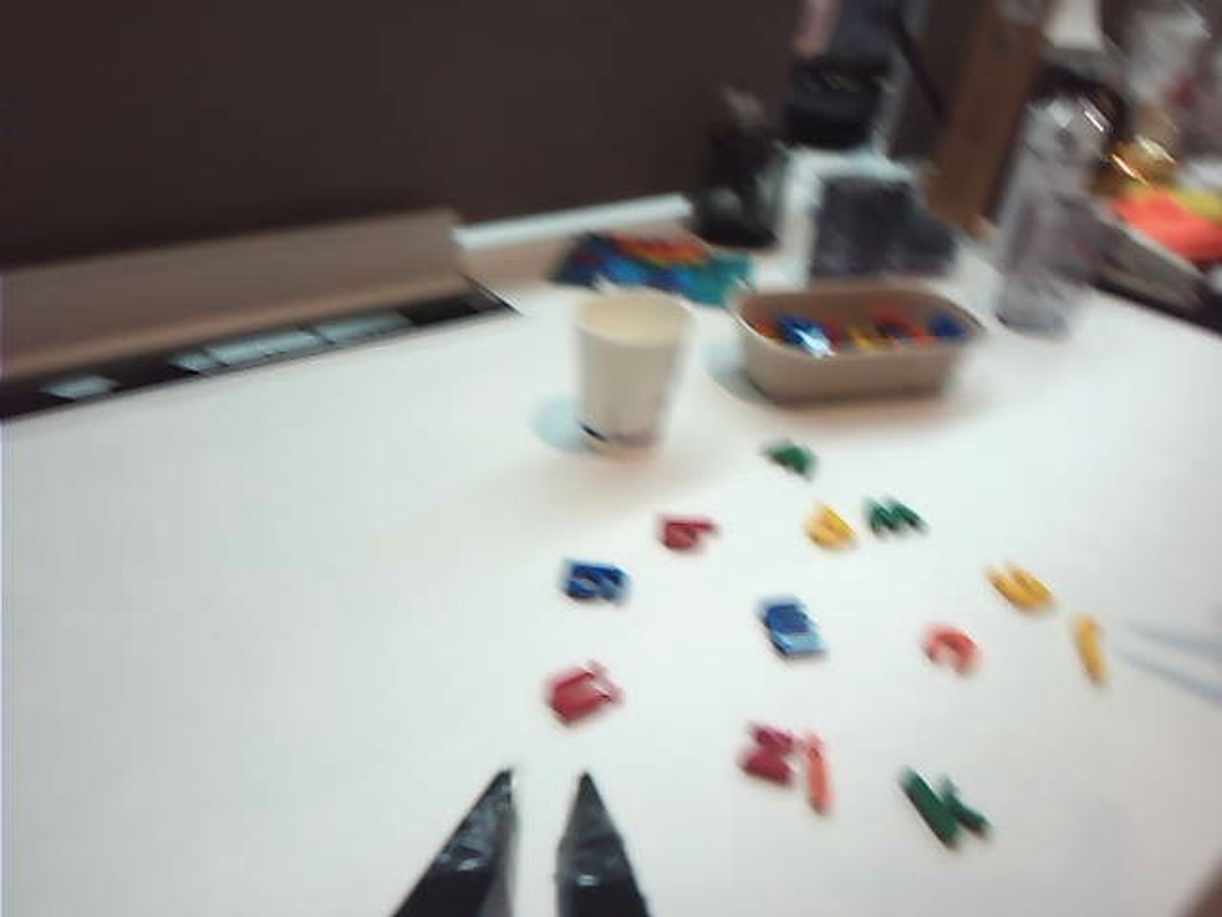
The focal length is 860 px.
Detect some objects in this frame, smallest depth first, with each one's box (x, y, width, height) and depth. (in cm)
1. white paper cup: [577, 292, 114, 157]; 48.3 cm
2. beige plastic tray: [733, 281, 250, 120]; 58.8 cm
3. clear plastic bottle: [995, 92, 114, 240]; 70.2 cm

